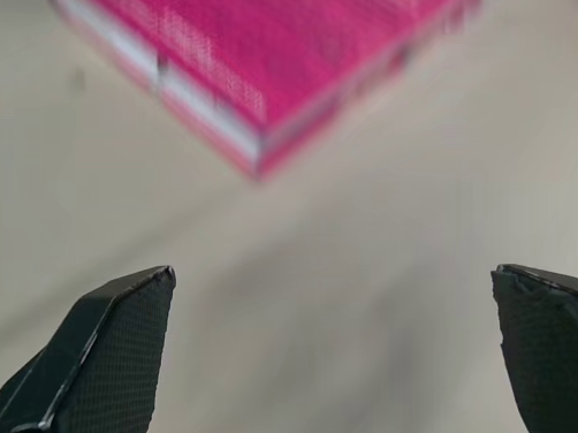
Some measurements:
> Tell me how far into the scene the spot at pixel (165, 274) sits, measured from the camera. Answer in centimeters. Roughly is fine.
10
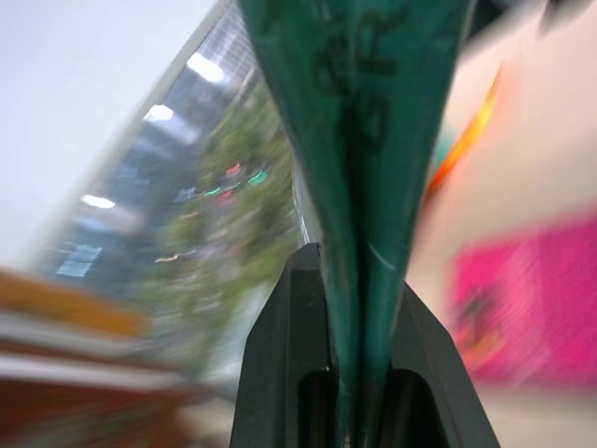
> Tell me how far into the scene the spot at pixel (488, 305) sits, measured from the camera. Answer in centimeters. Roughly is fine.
37
